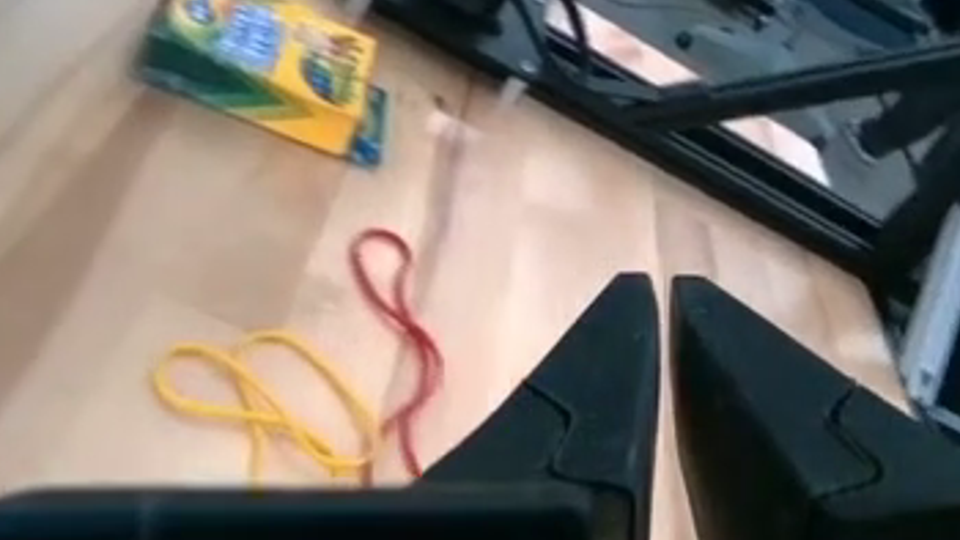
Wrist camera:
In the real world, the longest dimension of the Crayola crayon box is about 12 centimeters.
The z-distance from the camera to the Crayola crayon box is 41 centimeters.
